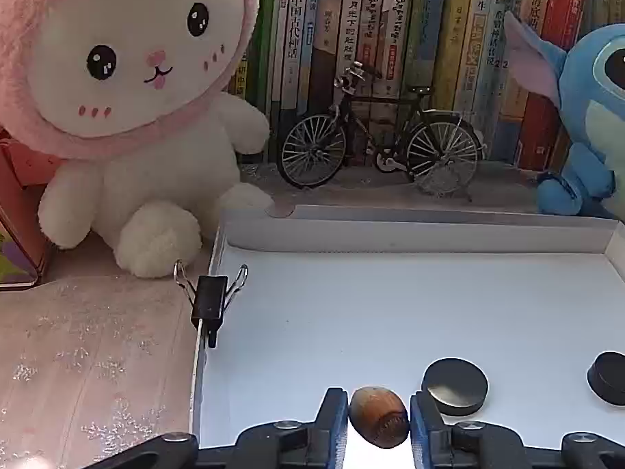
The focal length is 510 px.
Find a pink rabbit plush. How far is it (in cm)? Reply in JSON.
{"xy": [116, 22], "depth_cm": 19.4}
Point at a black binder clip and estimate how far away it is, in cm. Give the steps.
Location: (207, 297)
Edges: (207, 346), (210, 275)
Size in pixels = sqrt((210 - 207)^2 + (346 - 275)^2) = 71 px
Physical size: about 3.6 cm
Depth = focal length * physical size / size in pixels = 510 * 3.6 / 71 = 25.9 cm
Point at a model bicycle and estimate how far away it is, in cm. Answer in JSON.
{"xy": [435, 145], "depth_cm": 42.4}
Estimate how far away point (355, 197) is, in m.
0.418
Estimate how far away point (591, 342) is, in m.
0.305
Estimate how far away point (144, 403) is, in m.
0.227
